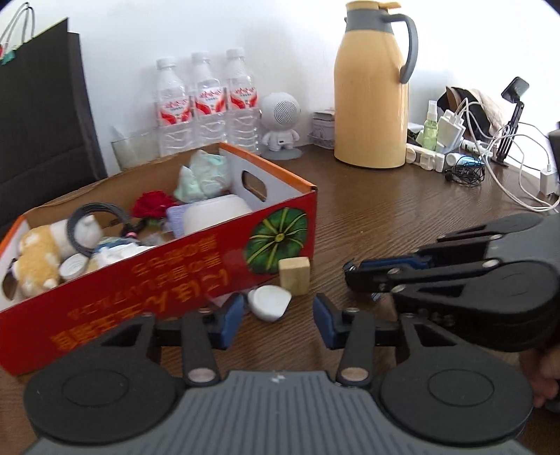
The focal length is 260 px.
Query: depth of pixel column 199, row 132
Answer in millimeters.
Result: 412 millimeters
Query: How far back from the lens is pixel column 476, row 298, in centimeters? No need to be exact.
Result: 8 centimeters
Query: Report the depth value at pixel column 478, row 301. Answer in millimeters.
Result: 79 millimeters
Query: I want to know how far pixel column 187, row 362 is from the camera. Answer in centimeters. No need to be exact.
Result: 6 centimeters
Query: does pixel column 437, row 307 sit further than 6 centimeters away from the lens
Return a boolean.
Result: True
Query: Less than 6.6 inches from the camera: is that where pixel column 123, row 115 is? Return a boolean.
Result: False
